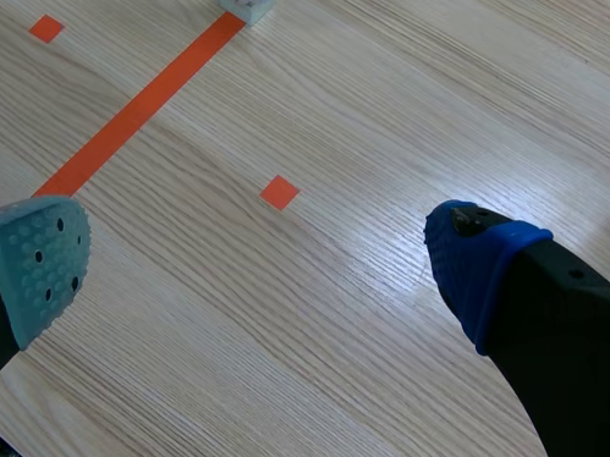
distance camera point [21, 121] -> 319mm
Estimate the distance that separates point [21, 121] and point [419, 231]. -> 281mm
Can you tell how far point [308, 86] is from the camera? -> 351mm
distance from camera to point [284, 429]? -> 277mm
